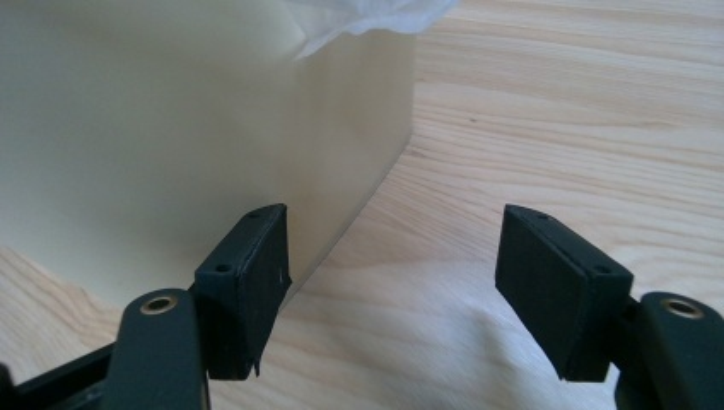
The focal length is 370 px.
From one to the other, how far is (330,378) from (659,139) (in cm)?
16.2

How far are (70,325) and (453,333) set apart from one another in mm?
135

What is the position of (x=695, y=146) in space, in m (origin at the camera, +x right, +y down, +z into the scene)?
(0.136, -0.024, 0.150)

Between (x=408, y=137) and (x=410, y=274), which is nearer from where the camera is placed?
(x=410, y=274)

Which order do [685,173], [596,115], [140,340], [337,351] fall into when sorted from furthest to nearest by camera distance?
[596,115], [685,173], [337,351], [140,340]

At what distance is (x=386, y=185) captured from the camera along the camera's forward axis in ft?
0.51

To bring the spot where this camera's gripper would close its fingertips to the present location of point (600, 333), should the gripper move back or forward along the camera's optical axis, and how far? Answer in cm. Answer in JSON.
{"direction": "back", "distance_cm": 4.7}

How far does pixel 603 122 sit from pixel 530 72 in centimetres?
4.8

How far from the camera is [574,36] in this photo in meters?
0.21

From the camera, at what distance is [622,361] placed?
2.50 inches

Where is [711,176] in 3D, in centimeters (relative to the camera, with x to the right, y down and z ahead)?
(13.3, -1.1, 14.0)

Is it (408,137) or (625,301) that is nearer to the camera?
(625,301)

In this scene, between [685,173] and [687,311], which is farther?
[685,173]

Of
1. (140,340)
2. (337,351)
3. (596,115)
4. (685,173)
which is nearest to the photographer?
(140,340)

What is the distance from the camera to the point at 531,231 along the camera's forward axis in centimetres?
8.1

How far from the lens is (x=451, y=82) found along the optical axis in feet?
0.64

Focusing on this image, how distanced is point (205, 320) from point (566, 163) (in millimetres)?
147

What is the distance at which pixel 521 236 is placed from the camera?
0.279 feet

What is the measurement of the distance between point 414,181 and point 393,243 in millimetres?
31

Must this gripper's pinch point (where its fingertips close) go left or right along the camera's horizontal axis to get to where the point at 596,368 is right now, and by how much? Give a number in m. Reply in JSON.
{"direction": "right", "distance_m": 0.035}

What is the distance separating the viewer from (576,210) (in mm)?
138

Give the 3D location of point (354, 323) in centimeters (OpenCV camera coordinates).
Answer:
(-0.2, 3.9, 12.1)

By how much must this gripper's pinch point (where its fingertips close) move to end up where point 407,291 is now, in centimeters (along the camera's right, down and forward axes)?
(0.7, 2.3, 1.3)

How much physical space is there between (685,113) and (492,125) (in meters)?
0.08

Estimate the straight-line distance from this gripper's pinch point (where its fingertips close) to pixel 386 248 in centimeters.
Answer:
2.7

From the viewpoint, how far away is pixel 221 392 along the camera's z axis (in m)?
0.11

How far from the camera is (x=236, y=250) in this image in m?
0.07
